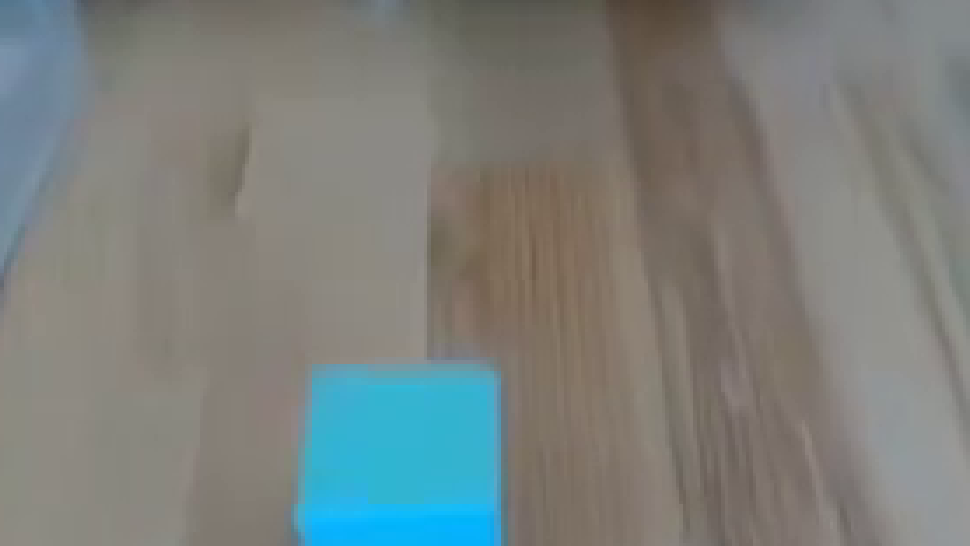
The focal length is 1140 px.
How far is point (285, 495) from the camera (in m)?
0.209
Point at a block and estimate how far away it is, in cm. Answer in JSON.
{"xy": [400, 530], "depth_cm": 17.6}
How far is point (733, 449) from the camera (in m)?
0.199
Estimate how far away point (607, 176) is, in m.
0.249
